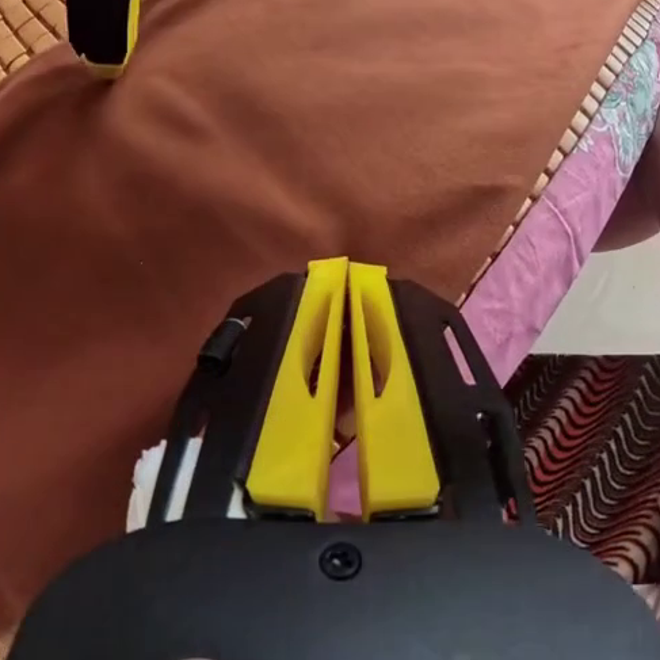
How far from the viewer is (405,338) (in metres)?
0.09

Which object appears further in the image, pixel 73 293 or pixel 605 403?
pixel 605 403

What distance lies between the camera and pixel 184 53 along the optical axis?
6.21 inches

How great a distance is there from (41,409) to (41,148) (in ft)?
0.42

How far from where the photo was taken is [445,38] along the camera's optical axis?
172 mm

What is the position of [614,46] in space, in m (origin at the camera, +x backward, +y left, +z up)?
(-0.191, -0.229, 0.217)

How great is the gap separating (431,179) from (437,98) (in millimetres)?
50

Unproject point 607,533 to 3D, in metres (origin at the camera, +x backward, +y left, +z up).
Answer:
(-0.205, -0.187, -0.152)

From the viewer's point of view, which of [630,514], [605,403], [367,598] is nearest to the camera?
[367,598]

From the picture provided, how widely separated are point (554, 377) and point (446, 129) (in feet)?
1.09

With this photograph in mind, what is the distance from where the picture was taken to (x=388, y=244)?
16.1cm

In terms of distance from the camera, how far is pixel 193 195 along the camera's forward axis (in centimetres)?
15.4

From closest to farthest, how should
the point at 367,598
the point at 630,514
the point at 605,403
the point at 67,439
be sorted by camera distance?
the point at 367,598
the point at 67,439
the point at 630,514
the point at 605,403

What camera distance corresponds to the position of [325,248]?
0.16 m

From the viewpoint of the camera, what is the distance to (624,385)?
27.8cm

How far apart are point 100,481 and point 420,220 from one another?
0.604 ft

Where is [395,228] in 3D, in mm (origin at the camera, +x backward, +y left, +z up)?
(-161, -29, 44)

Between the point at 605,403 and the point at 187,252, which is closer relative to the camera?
the point at 187,252

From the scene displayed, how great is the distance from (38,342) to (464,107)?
239 mm

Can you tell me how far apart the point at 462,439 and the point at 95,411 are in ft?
0.48

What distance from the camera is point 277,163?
0.16 m

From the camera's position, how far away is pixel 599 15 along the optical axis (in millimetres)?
193

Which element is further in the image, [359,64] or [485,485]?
[359,64]
